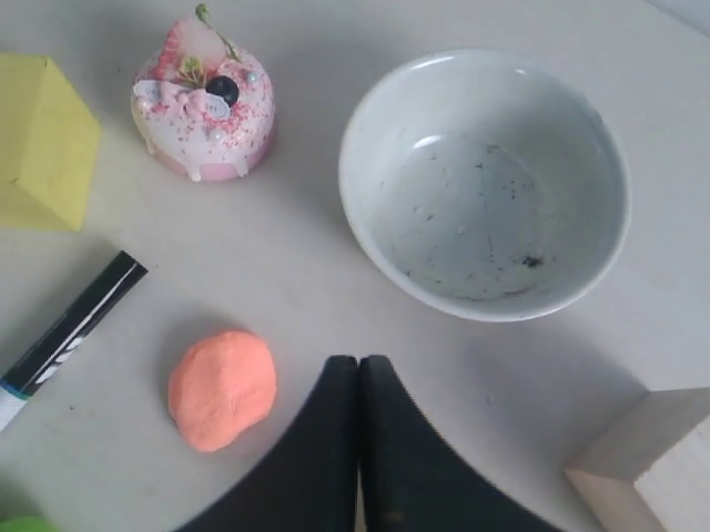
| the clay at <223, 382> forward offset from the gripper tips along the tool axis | 10.6 cm. |
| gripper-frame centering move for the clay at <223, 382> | 5.8 cm to the left, 6.8 cm down. |
